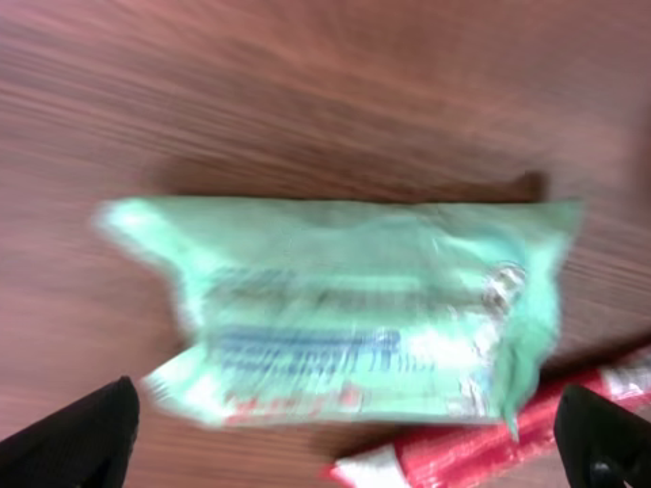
Q1. In the direction the gripper is pointing, how far off is the green package, in centimeters?
A1. About 4.2 cm along the axis.

Q2. Horizontally speaking, is the red stick packet right of the tool tip? Answer yes or no.
A2. Yes

Q3. What's the end-effector-frame vertical offset between the gripper's line and the red stick packet, in centimeters?
A3. Just 8.4 cm down.

